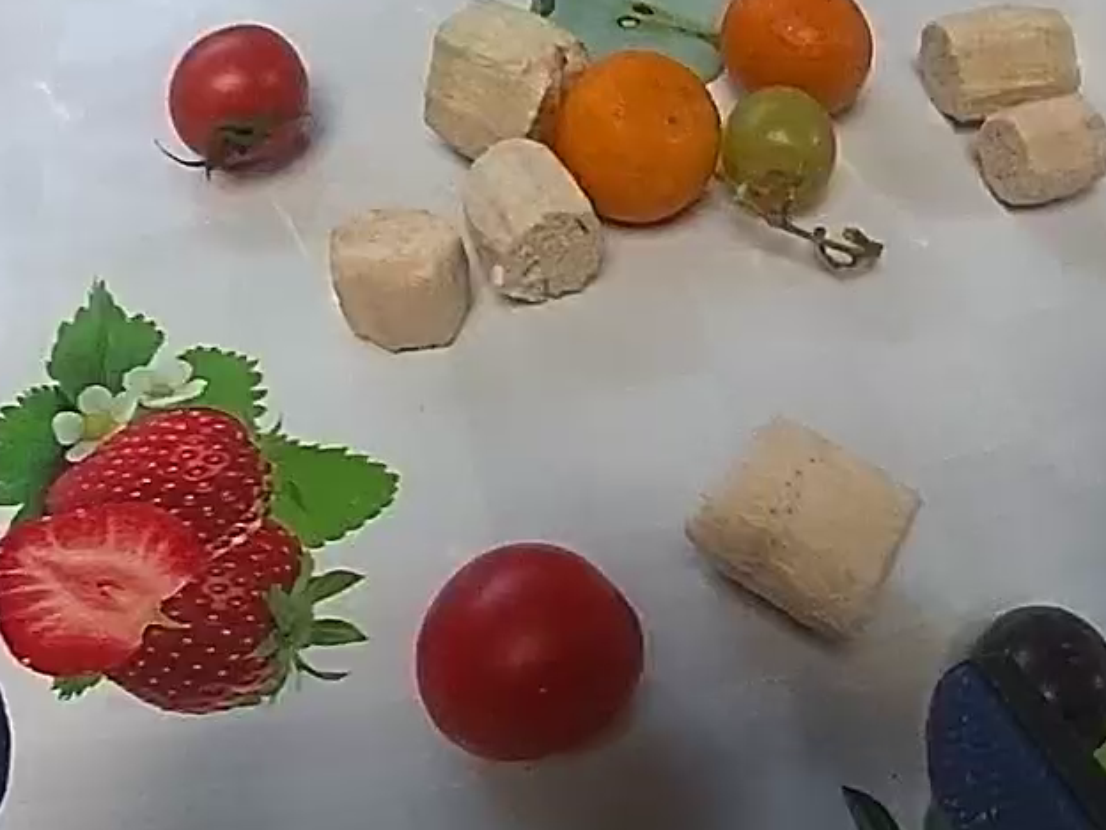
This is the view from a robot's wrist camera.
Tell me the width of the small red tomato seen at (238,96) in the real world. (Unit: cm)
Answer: 3.0cm
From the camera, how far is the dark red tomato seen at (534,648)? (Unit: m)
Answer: 0.146m
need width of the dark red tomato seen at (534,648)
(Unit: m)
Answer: 0.032m
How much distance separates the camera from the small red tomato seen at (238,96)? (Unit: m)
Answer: 0.224m
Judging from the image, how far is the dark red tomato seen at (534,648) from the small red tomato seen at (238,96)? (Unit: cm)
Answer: 13.5cm
